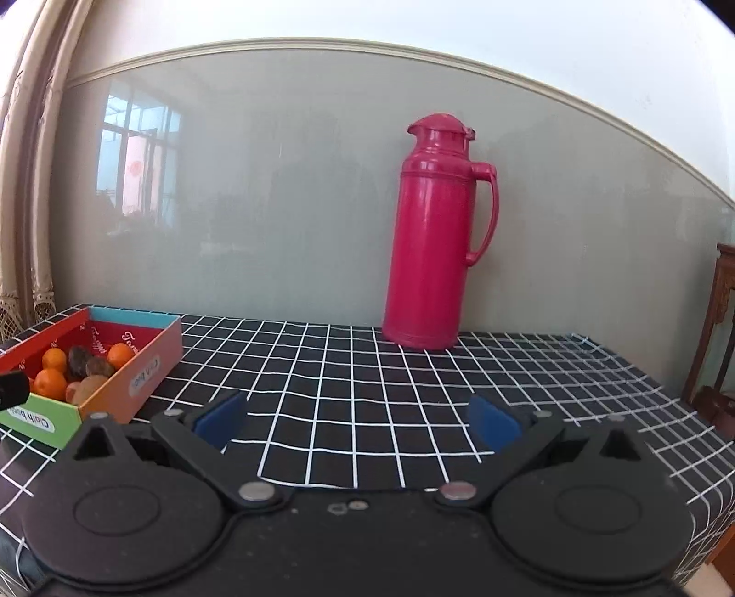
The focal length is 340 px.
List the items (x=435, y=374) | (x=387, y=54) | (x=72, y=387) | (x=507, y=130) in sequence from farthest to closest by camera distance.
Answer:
1. (x=507, y=130)
2. (x=387, y=54)
3. (x=435, y=374)
4. (x=72, y=387)

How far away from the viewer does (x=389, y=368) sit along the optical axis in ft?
1.553

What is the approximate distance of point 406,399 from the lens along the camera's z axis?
393 millimetres

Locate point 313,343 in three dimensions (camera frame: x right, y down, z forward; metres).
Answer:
(-0.072, 0.050, 0.532)

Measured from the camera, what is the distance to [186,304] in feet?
2.061

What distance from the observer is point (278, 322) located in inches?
23.94

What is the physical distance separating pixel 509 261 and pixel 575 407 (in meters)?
0.354

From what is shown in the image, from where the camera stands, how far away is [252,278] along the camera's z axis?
0.625m

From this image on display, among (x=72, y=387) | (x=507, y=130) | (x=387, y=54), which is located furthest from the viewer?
(x=507, y=130)

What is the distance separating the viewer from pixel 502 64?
54.1cm

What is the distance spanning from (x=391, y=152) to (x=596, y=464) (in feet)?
2.022

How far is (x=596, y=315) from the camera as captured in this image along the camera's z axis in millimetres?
690

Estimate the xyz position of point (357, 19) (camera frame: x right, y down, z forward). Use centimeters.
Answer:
(-0.4, -59.3, 50.4)

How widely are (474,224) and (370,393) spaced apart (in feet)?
1.286

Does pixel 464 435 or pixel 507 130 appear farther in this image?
pixel 507 130

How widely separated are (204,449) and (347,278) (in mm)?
575

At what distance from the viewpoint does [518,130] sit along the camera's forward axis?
0.573 m

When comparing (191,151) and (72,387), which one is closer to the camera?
(72,387)

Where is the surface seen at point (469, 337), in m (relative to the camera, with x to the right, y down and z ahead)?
(0.209, 0.048, 0.623)

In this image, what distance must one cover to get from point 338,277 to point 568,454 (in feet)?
1.900

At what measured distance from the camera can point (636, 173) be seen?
1.967ft

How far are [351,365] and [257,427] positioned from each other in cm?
18.5
